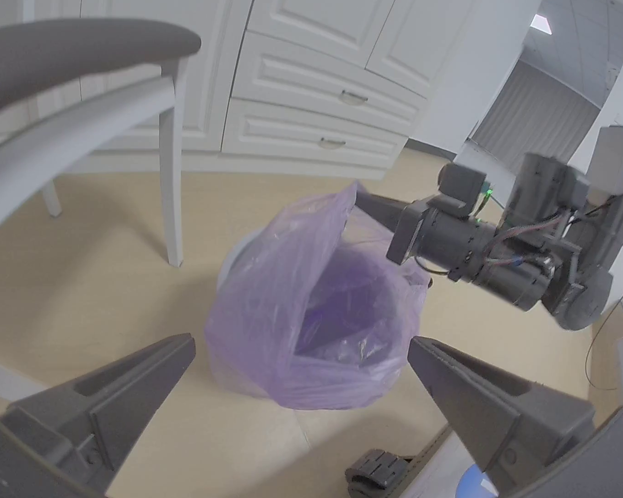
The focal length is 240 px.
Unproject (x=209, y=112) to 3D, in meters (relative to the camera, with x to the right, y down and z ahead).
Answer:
(-0.282, -0.376, 0.558)

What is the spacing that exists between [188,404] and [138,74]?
2.338 feet

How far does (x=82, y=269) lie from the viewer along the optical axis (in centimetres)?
37.2

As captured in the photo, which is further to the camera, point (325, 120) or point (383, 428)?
point (325, 120)

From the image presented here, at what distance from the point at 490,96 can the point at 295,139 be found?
2386 millimetres

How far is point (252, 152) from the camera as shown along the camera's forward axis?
72.4 cm

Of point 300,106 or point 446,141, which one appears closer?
point 300,106

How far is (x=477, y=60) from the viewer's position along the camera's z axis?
4.390ft

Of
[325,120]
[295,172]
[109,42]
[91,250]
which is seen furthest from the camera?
[295,172]

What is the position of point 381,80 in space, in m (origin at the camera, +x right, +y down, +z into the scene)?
(0.248, -0.569, 0.674)

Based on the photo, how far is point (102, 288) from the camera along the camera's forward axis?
373 millimetres

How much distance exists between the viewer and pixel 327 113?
706 mm

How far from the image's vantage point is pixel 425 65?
26.89 inches

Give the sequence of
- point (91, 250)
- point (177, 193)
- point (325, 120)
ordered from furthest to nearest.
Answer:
point (325, 120) → point (91, 250) → point (177, 193)

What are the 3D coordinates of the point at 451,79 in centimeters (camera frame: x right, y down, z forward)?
(112.5, -129.2, 141.8)

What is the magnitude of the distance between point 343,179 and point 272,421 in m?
0.911

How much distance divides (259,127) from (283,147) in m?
0.119

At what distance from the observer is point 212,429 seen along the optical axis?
315 millimetres

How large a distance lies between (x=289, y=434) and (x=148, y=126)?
2.573ft

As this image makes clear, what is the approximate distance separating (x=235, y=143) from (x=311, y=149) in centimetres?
27.9

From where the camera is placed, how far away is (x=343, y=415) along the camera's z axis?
1.322 feet

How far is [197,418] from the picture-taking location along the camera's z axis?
31.7 cm

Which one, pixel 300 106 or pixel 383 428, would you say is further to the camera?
pixel 300 106
